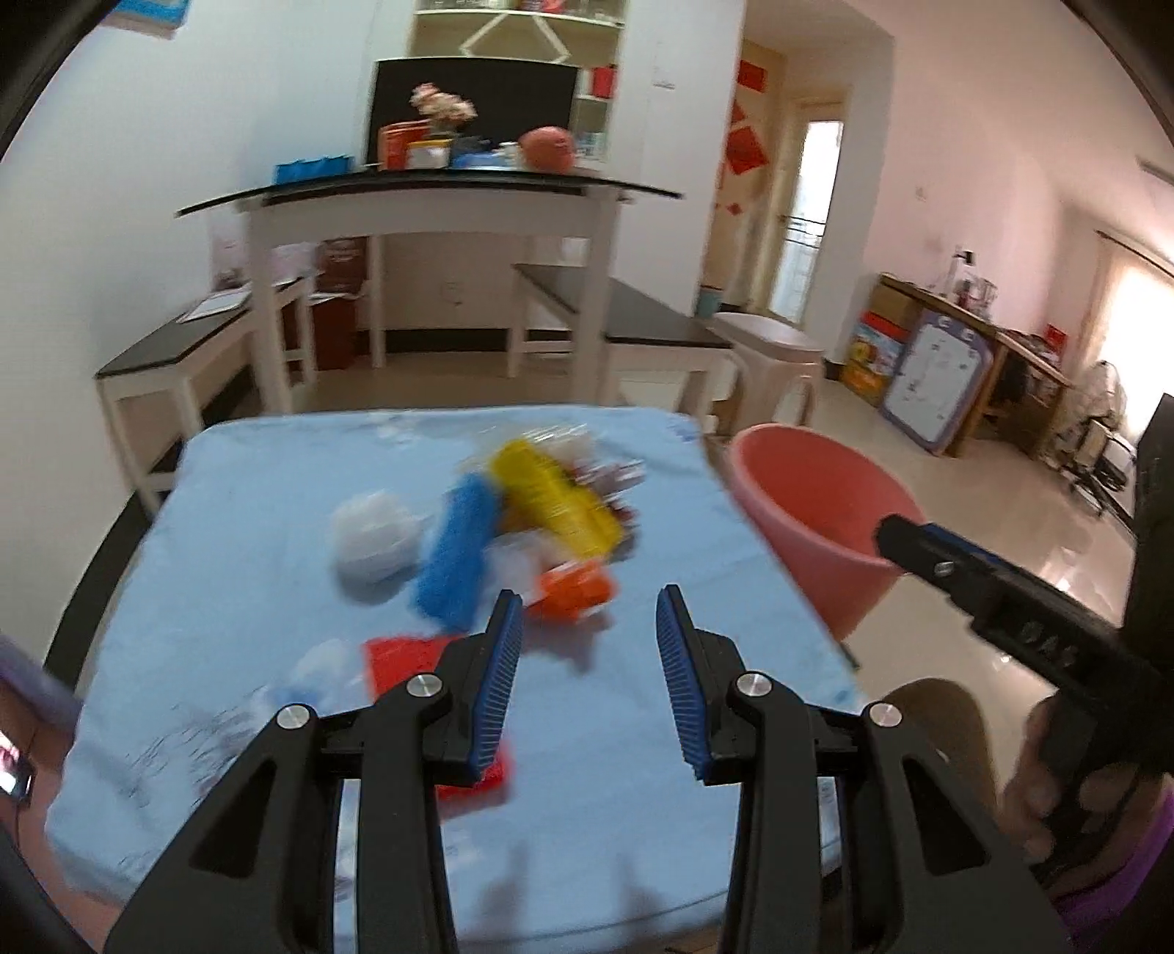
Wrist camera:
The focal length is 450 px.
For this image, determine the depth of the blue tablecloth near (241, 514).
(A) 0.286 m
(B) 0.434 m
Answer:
A
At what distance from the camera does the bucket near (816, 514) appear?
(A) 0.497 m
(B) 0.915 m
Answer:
A
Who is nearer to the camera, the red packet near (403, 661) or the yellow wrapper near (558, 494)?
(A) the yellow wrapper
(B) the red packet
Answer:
B
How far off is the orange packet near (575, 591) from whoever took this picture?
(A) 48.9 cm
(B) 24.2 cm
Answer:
B
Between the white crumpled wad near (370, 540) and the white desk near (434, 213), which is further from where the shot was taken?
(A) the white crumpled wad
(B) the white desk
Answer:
B
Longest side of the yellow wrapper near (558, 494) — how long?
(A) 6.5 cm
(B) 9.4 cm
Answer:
B
